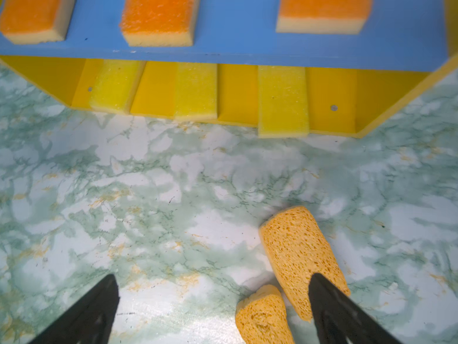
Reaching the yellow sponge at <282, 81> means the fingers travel 11.2 centimetres to the right, 6.9 centimetres up and 26.6 centimetres forward.
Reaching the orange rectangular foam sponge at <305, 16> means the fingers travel 8.4 centimetres to the right, 12.5 centimetres up and 14.7 centimetres forward.
